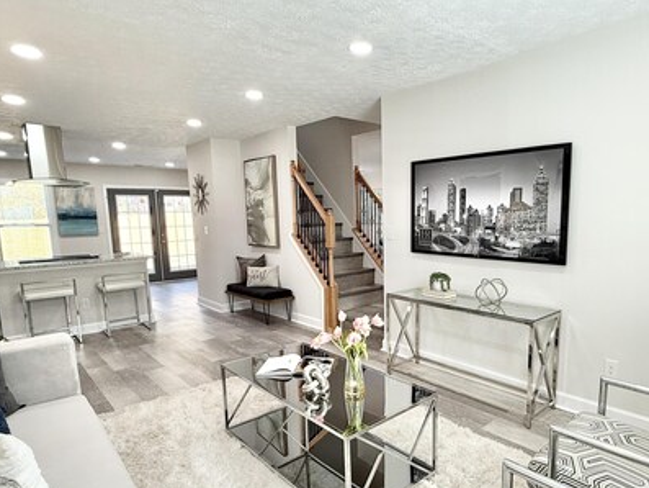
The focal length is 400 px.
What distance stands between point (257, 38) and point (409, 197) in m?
1.79

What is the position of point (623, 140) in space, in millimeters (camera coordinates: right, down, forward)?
(1843, -640, 2201)

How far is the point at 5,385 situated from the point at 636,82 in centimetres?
381

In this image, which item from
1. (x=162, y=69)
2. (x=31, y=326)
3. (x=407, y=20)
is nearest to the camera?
(x=407, y=20)

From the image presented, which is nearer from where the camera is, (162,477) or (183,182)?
(162,477)

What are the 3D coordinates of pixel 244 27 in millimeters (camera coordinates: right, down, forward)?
(-431, -1247, 2417)

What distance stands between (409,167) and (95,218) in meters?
7.16

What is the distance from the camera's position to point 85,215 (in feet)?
27.9

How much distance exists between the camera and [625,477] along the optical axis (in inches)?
54.5

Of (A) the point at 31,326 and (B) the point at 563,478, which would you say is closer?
(B) the point at 563,478

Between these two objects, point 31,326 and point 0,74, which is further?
point 31,326

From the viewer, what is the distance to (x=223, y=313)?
20.0ft

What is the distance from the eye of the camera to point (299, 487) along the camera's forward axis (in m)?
2.10

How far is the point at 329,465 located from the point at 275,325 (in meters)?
3.18

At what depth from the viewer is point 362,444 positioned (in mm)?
2394

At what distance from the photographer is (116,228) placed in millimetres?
8925

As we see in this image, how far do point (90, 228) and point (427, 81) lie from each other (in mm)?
7496

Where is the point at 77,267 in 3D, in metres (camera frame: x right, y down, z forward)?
(-2.85, 0.28, 5.32)

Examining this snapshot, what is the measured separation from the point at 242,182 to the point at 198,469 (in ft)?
14.6

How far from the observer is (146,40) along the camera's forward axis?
2.66 meters

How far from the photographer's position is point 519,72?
2.70 meters

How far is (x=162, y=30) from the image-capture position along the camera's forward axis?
252 centimetres

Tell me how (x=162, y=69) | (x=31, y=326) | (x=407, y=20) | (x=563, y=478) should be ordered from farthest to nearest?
1. (x=31, y=326)
2. (x=162, y=69)
3. (x=407, y=20)
4. (x=563, y=478)
